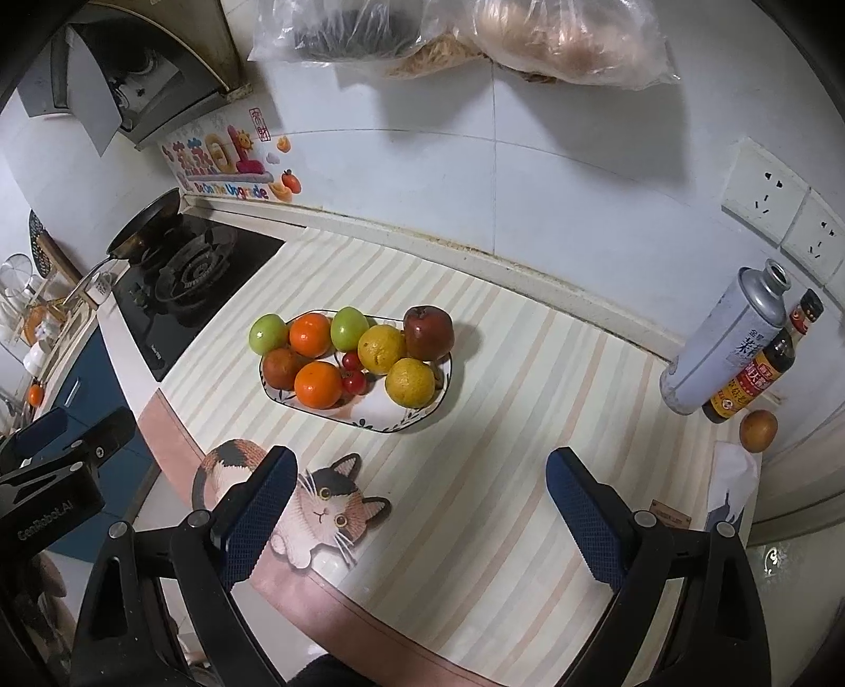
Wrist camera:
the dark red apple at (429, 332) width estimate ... 0.057 m.
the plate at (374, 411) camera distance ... 0.406 m.
